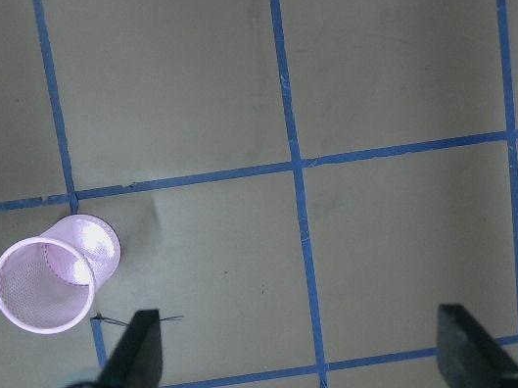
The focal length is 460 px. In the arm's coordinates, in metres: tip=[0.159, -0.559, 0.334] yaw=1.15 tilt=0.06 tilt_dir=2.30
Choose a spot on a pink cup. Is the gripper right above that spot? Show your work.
Pink cup: at (48, 277)
Going straight down, the gripper lands at: (267, 188)
Offset right in the picture ≈ -0.237 m
Offset up in the picture ≈ -0.089 m
Picture right, in the arm's axes = (cos(yaw), sin(yaw)) = (cos(1.15), sin(1.15)) = (0.408, 0.913)
Picture up, in the arm's axes = (-sin(yaw), cos(yaw)) = (-0.913, 0.408)
Move = offset right * picture right + offset up * picture up = -0.237 * (0.408, 0.913) + (-0.089) * (-0.913, 0.408) = (-0.015, -0.253) m
New position = tip + move = (0.159, -0.559) + (-0.015, -0.253) = (0.144, -0.812) m
Length of the move = sqrt((-0.015)^2 + (-0.253)^2) = 0.253 m
Lined up (within 0.02 m)? 0.253 >= 0.02, so no
